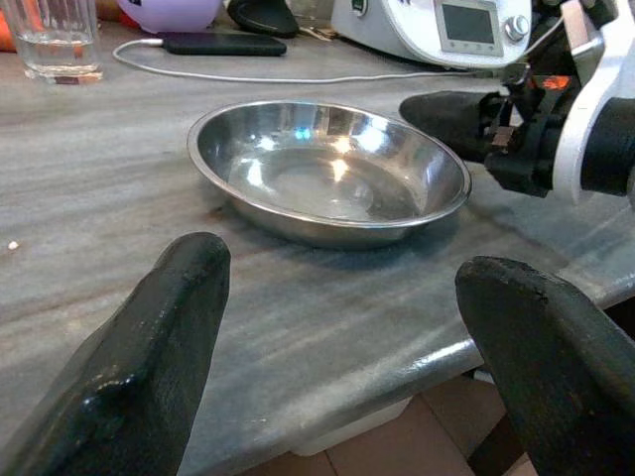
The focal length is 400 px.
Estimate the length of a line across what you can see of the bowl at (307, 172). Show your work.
True size ≈ 13.3 cm
Endpoints: (192, 160), (469, 191)
Size in pixels = √((469 − 192)² + (191 − 160)²) = 279 px
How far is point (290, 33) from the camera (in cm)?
60.8
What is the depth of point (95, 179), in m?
0.210
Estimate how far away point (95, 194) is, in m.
0.199
